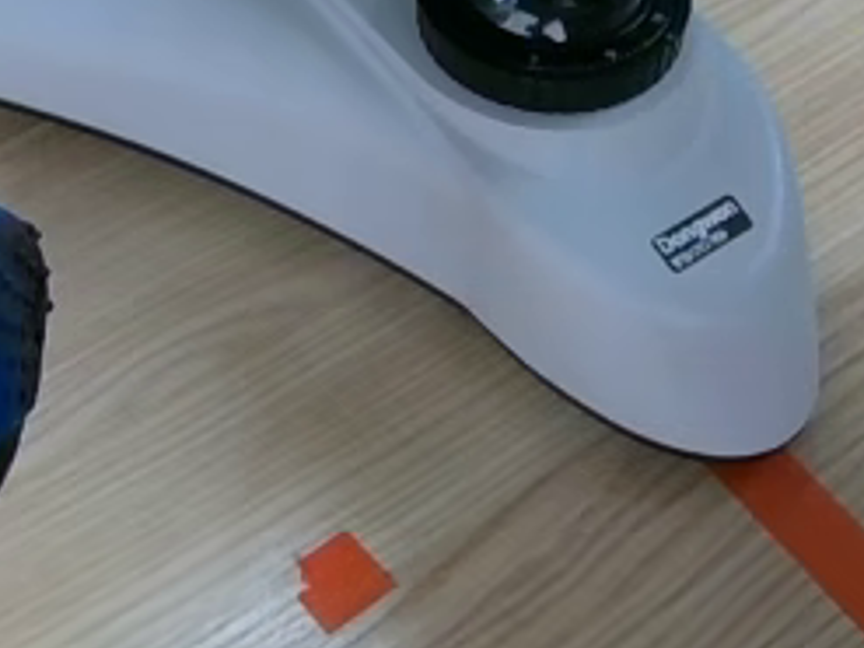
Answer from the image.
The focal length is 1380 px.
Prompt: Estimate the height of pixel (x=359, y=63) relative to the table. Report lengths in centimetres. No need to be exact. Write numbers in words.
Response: six centimetres

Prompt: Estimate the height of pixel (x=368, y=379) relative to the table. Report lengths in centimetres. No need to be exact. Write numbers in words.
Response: zero centimetres

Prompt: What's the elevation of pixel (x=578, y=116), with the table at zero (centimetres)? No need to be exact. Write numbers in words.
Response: seven centimetres

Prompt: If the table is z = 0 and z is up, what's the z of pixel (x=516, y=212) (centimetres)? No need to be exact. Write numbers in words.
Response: six centimetres

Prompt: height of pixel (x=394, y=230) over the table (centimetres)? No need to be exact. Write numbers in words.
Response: three centimetres

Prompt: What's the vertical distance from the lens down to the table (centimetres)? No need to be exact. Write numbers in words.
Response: thirty centimetres

